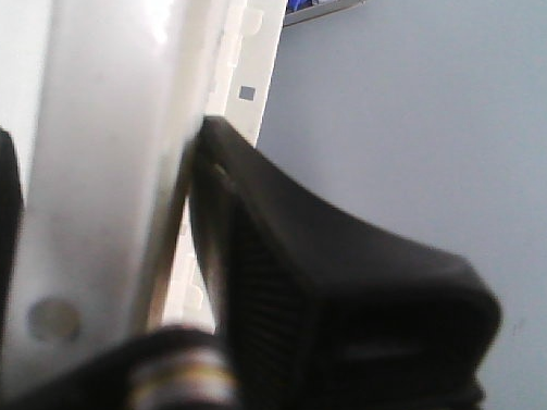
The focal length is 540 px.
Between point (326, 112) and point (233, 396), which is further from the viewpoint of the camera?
point (326, 112)

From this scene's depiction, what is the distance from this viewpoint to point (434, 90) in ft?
3.393

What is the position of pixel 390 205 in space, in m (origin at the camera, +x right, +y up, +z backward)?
(0.218, 0.000, -1.020)

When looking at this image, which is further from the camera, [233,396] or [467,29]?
[467,29]

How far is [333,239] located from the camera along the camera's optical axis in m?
0.073

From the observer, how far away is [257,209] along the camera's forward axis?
81 mm

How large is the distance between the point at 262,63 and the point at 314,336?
368 mm

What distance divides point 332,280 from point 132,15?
50 mm

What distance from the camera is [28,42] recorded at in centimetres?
35.0

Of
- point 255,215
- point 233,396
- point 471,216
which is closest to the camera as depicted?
point 233,396

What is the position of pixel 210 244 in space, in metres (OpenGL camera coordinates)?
(-0.013, -0.008, -0.109)

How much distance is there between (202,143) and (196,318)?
12.01 inches

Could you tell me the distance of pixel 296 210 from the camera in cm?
8.1

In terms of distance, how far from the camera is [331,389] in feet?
0.211

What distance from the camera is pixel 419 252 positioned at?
71mm

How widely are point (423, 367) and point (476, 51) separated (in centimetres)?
106.8

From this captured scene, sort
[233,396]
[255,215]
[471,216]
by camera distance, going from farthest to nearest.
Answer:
[471,216], [255,215], [233,396]

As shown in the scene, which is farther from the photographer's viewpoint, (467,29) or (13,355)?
(467,29)

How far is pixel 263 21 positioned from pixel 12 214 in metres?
0.329

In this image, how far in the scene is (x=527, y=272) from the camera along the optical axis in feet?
3.287

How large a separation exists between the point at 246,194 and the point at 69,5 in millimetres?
38

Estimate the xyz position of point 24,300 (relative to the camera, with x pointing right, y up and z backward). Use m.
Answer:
(-0.036, -0.014, -0.076)

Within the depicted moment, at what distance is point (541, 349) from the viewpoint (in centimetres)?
98.8
